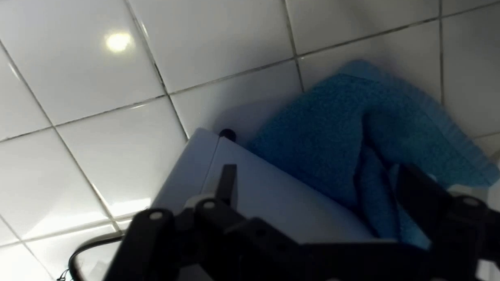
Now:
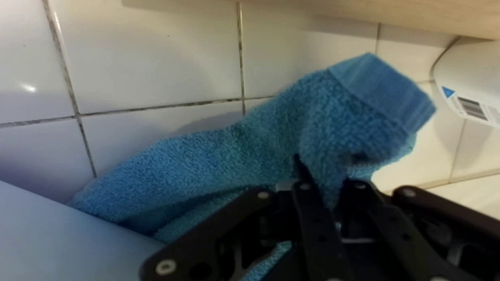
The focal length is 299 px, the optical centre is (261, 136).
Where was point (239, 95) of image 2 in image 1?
[436, 15]
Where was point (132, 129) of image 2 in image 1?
[337, 63]
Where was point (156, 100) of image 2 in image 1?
[357, 33]
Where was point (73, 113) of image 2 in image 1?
[292, 55]
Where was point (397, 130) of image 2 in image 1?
moved
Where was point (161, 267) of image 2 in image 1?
on the gripper
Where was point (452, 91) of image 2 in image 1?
out of view
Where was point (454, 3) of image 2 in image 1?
out of view
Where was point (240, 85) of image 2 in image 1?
[438, 2]
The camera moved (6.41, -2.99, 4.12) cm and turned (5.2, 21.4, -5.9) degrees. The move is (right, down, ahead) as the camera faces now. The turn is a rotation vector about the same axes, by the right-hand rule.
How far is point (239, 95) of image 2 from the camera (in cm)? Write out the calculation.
Same point in image 1: (436, 15)
Lens distortion: small
With the camera's turn undone = (436, 15) rotated by (-5.2, -21.4, 5.9) degrees = (314, 69)
Shift in x = 314 - 239 = 75 px
Pixels from centre = 314 - 261 = 53 px
Depth = (focal length * move right - pixels from centre * move ahead) / shift = (299 * 6.41 - 53 * 4.12) / 75 = (1916.59 - 218.36) / 75 = 1698.23 / 75 = 22.6 cm
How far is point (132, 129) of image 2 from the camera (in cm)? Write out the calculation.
Same point in image 1: (337, 63)
Lens distortion: small
With the camera's turn undone = (337, 63) rotated by (-5.2, -21.4, 5.9) degrees = (229, 95)
Shift in x = 229 - 132 = 97 px
Pixels from centre = 229 - 261 = -32 px
Depth = (focal length * move right - pixels from centre * move ahead) / shift = (299 * 6.41 - (-32) * 4.12) / 97 = (1916.59 - (-131.84)) / 97 = 2048.43 / 97 = 21.1 cm
